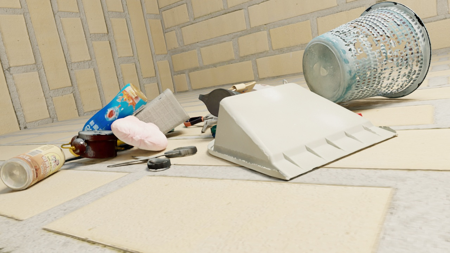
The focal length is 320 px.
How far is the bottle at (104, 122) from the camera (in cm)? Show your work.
Edge pixels: (77, 157), (145, 95)
Actual size across the view ≈ 22.0 cm
Size in pixels = √((145 - 77)² + (157 - 95)²) = 92 px
Depth = focal length · actual size / size in pixels = 320 · 22.0 / 92 = 76.5 cm
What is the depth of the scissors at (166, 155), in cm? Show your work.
Edge pixels: (107, 166), (196, 152)
Actual size across the view ≈ 16.5 cm
Size in pixels = √((196 - 107)² + (166 - 152)²) = 90 px
Depth = focal length · actual size / size in pixels = 320 · 16.5 / 90 = 58.7 cm
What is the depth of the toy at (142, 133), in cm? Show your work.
Edge pixels: (112, 122), (167, 144)
Actual size across the view ≈ 12.9 cm
Size in pixels = √((167 - 112)² + (144 - 122)²) = 59 px
Depth = focal length · actual size / size in pixels = 320 · 12.9 / 59 = 70.0 cm
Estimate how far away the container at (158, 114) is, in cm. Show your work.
Edge pixels: (136, 117), (172, 92)
Actual size across the view ≈ 11.2 cm
Size in pixels = √((172 - 136)² + (117 - 92)²) = 44 px
Depth = focal length · actual size / size in pixels = 320 · 11.2 / 44 = 81.5 cm
